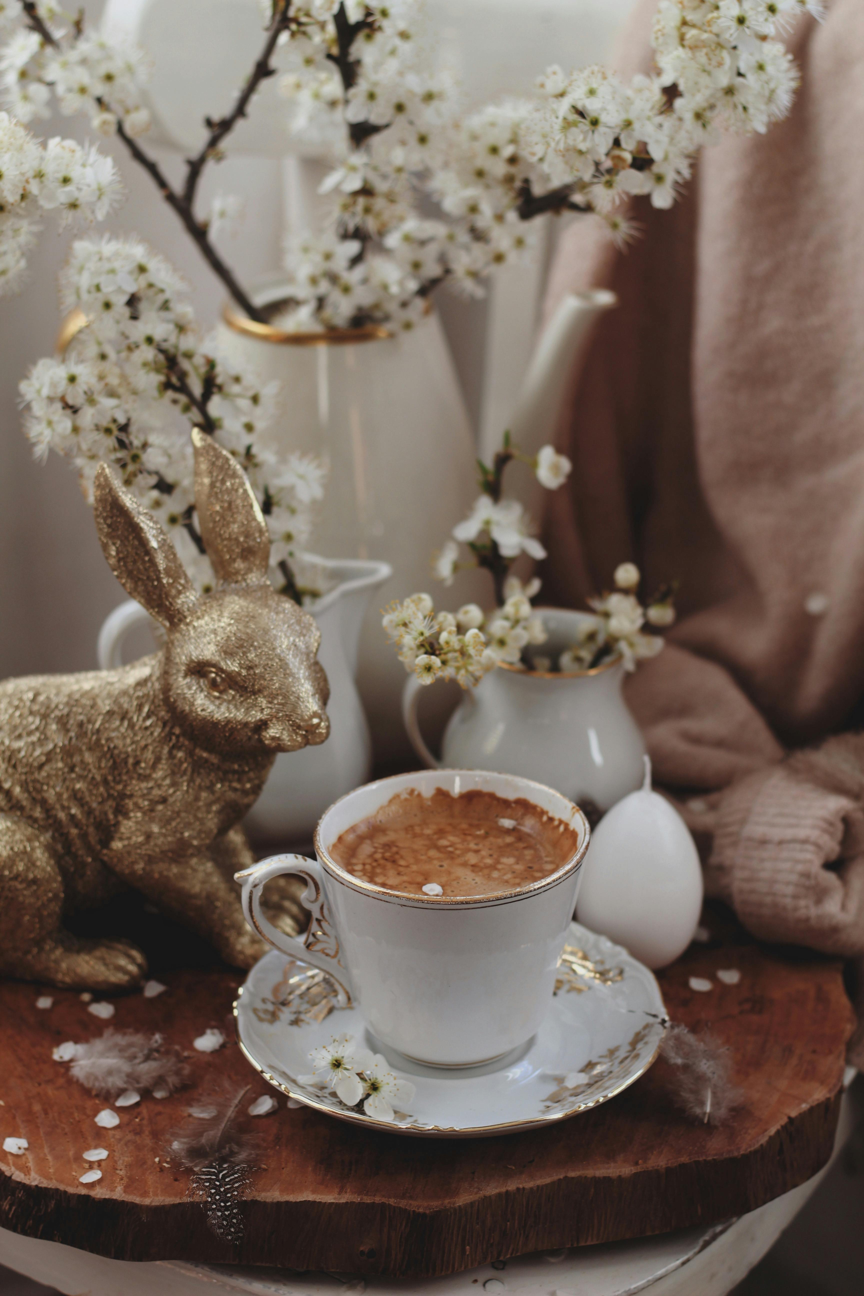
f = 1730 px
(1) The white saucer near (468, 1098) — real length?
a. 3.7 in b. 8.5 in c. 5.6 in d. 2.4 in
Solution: c.
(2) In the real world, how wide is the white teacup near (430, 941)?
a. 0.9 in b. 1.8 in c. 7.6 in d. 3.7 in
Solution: d.
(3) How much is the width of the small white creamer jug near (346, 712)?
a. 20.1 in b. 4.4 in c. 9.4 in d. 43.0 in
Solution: b.
